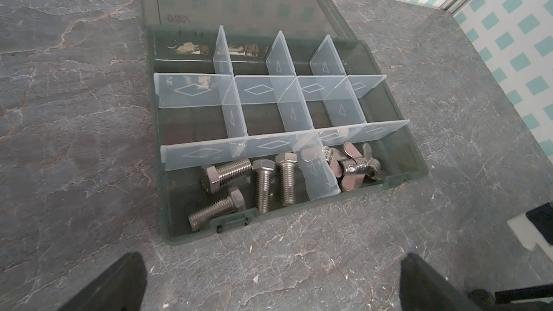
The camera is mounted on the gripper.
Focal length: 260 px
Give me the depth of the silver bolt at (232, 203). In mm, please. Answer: about 235 mm
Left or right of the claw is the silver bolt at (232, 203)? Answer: left
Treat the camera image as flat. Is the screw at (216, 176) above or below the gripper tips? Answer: above
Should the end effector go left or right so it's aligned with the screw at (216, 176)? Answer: left
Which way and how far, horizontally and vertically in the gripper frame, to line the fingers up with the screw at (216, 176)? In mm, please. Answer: 46 mm to the left, 60 mm down
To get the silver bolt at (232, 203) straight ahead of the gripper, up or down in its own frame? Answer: down
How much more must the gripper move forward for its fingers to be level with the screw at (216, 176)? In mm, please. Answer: about 131 mm
